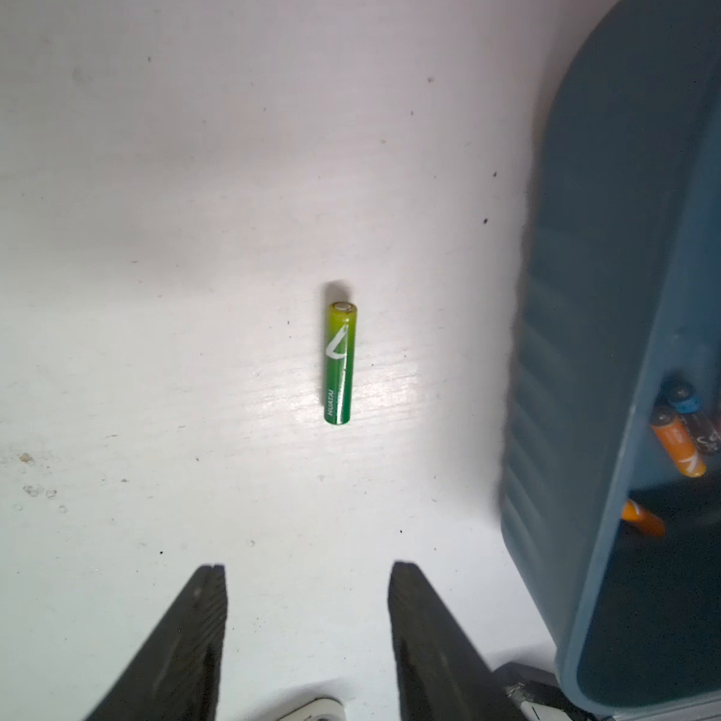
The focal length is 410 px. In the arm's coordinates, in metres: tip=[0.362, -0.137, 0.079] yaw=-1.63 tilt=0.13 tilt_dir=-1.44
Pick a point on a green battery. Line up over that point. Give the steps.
Green battery: pixel (338, 363)
Where the gripper would land: (290, 412)
Offset right in the picture ~ 0.017 m
Offset up in the picture ~ 0.023 m
Picture right, in the arm's axes = (cos(yaw), sin(yaw)) = (cos(-1.63), sin(-1.63)) = (-0.059, -0.998)
Picture up, in the arm's axes = (-sin(yaw), cos(yaw)) = (0.998, -0.059)
Move = offset right * picture right + offset up * picture up = 0.017 * (-0.059, -0.998) + 0.023 * (0.998, -0.059) = (0.022, -0.018) m
Target = tip + move = (0.362, -0.137) + (0.022, -0.018) = (0.384, -0.155) m
Length of the move = sqrt(0.022**2 + (-0.018)**2) = 0.028 m
Lined up already (within 0.02 m)? 0.028 >= 0.02, so no
